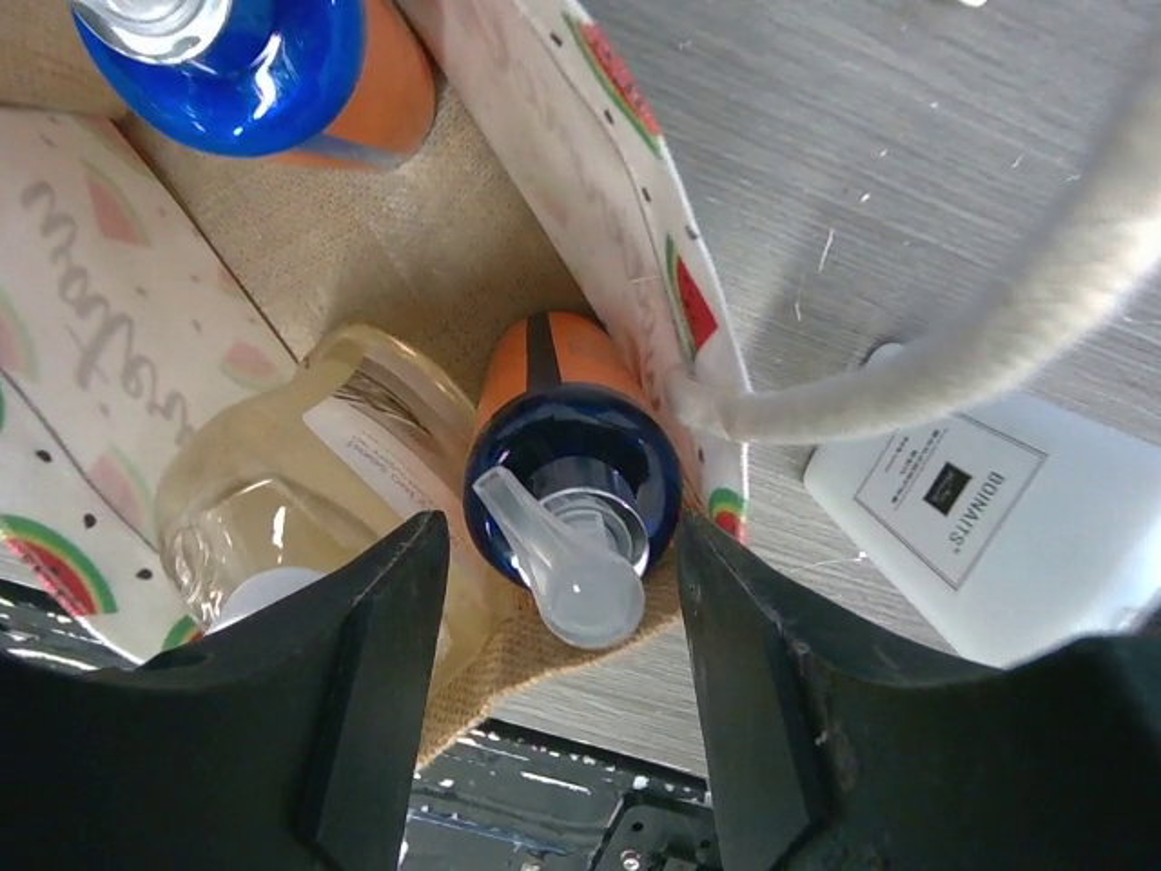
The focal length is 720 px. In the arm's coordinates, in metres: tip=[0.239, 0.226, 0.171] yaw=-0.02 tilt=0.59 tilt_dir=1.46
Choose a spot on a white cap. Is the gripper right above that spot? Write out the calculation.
White cap: pixel (586, 588)
Where the gripper would land: (560, 528)
Error right in the image ≈ 0.004 m
Error up in the image ≈ -0.003 m
Image right, in the arm's axes = (cos(yaw), sin(yaw)) = (cos(-0.02), sin(-0.02)) = (1.000, -0.020)
Image up, in the arm's axes = (-sin(yaw), cos(yaw)) = (0.020, 1.000)
Move = error right × image right + error up × image up = 0.004 × (1.000, -0.020) + (-0.003) × (0.020, 1.000) = (0.004, -0.003) m
Target = tip + move = (0.239, 0.226) + (0.004, -0.003) = (0.243, 0.223) m
Distance to move = √(0.004² + (-0.003)²) = 0.005 m
Lined up (within 0.02 m)? 0.005 < 0.02, so yes
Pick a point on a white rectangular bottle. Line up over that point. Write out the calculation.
White rectangular bottle: pixel (1009, 516)
Where the gripper would land: (560, 528)
Error right in the image ≈ 0.129 m
Error up in the image ≈ -0.017 m
Image right, in the arm's axes = (cos(yaw), sin(yaw)) = (cos(-0.02), sin(-0.02)) = (1.000, -0.020)
Image up, in the arm's axes = (-sin(yaw), cos(yaw)) = (0.020, 1.000)
Move = error right × image right + error up × image up = 0.129 × (1.000, -0.020) + (-0.017) × (0.020, 1.000) = (0.129, -0.020) m
Target = tip + move = (0.239, 0.226) + (0.129, -0.020) = (0.368, 0.206) m
Distance to move = √(0.129² + (-0.020)²) = 0.131 m
Already lined up (within 0.02 m)? 0.131 ≥ 0.02, so no
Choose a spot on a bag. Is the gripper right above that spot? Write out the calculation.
Bag: pixel (550, 204)
Where the gripper would land: (560, 528)
Error right in the image ≈ 0.002 m
Error up in the image ≈ 0.070 m
Image right, in the arm's axes = (cos(yaw), sin(yaw)) = (cos(-0.02), sin(-0.02)) = (1.000, -0.020)
Image up, in the arm's axes = (-sin(yaw), cos(yaw)) = (0.020, 1.000)
Move = error right × image right + error up × image up = 0.002 × (1.000, -0.020) + 0.070 × (0.020, 1.000) = (0.003, 0.070) m
Target = tip + move = (0.239, 0.226) + (0.003, 0.070) = (0.242, 0.296) m
Distance to move = √(0.003² + 0.070²) = 0.070 m
Lined up (within 0.02 m)? 0.070 ≥ 0.02, so no
